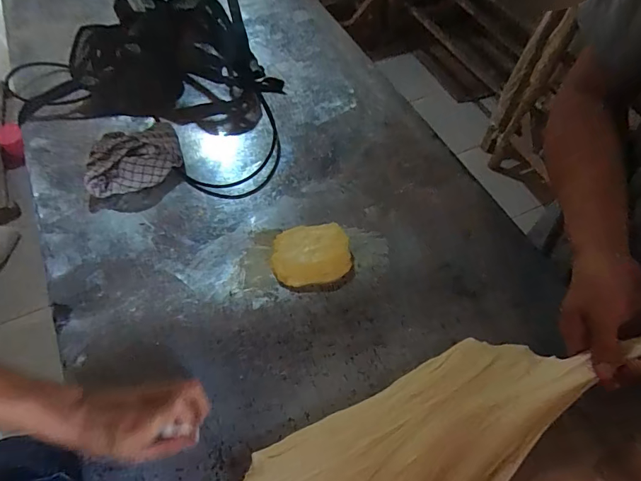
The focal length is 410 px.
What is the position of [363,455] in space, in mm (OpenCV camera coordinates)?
(44, 220, 414)

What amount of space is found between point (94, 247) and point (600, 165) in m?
0.667

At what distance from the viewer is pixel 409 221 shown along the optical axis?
62.0 centimetres

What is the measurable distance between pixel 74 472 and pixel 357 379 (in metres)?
0.345

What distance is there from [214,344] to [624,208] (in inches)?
19.70

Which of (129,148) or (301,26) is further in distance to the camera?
(301,26)

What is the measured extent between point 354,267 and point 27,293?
169.6cm

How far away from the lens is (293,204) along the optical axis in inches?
24.62

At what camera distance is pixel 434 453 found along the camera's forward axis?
41.8 cm

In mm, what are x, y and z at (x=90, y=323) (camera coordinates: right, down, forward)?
(-293, 106, 514)

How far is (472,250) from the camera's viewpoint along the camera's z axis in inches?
23.24

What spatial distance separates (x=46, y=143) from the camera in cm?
68.6

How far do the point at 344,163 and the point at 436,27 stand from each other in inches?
76.62

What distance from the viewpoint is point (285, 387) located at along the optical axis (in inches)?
18.74

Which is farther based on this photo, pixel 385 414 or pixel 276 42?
pixel 276 42

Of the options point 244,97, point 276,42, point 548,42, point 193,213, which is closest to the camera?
point 193,213

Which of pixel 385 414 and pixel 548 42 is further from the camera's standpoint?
pixel 548 42

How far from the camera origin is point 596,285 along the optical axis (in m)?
0.451

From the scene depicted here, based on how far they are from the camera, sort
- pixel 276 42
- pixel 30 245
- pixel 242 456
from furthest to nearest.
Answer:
pixel 30 245 > pixel 276 42 > pixel 242 456

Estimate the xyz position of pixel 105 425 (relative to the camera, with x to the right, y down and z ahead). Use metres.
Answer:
(-0.211, 0.181, 0.391)

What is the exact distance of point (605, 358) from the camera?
16.90 inches

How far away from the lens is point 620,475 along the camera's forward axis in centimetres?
43.8

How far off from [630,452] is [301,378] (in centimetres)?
37.0
